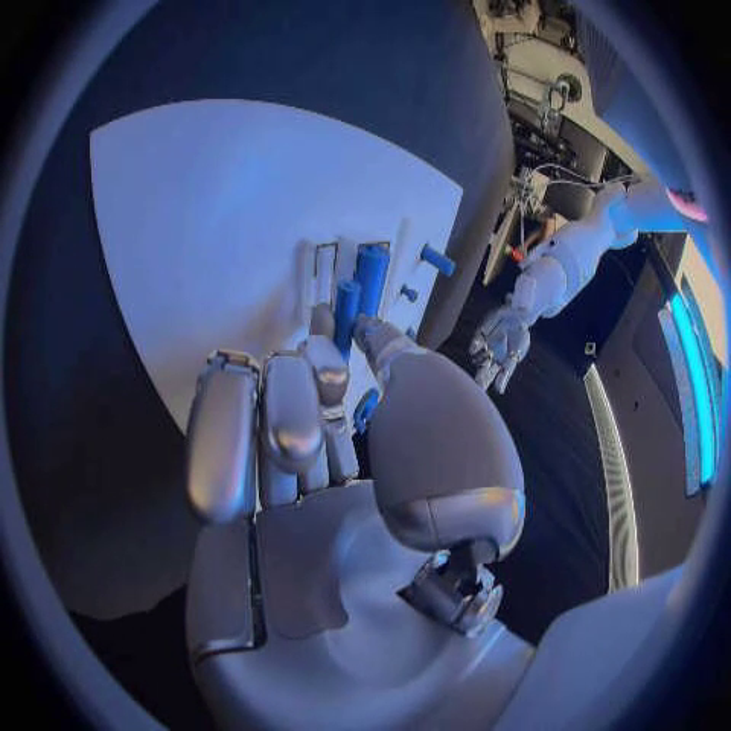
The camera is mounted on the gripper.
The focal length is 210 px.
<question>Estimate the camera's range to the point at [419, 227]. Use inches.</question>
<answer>Around 8.7 inches.</answer>
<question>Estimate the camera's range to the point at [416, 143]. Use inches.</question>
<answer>Around 6.0 inches.</answer>
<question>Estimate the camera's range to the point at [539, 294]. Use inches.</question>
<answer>Around 11.1 inches.</answer>
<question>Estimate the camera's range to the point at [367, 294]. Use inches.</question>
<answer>Around 6.3 inches.</answer>
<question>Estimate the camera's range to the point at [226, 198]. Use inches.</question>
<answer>Around 3.0 inches.</answer>
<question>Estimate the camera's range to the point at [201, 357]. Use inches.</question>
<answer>Around 4.1 inches.</answer>
